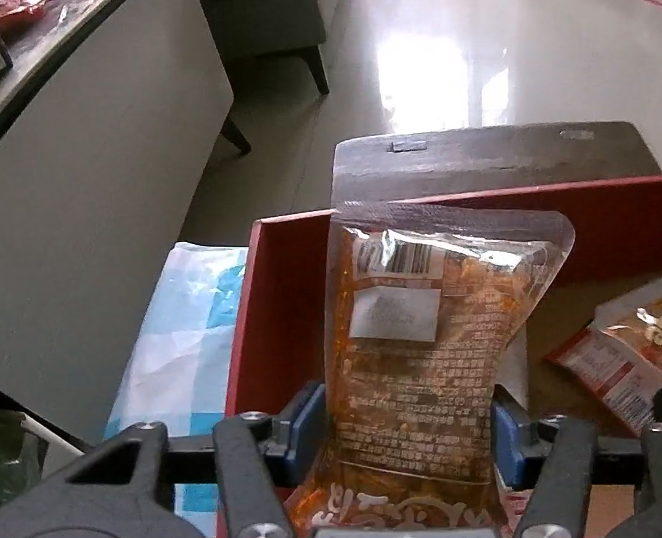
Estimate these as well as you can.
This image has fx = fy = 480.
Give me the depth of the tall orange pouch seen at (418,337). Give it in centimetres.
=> 13.7 cm
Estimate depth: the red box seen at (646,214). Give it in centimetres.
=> 21.5 cm
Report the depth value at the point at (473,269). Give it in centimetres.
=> 13.6 cm
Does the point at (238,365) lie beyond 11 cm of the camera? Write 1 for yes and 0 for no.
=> 1
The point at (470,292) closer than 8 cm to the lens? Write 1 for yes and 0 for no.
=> 0
